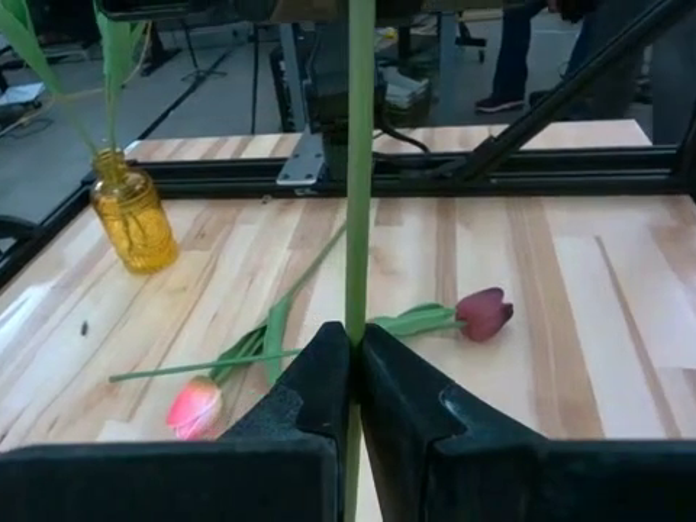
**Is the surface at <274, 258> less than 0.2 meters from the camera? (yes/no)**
No

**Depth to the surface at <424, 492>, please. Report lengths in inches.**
2.4 inches

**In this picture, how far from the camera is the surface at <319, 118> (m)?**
0.514 meters

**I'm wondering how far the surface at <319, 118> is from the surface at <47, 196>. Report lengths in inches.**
106.1 inches

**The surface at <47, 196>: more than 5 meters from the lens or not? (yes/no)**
No

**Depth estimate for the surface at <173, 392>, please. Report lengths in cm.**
36.6 centimeters

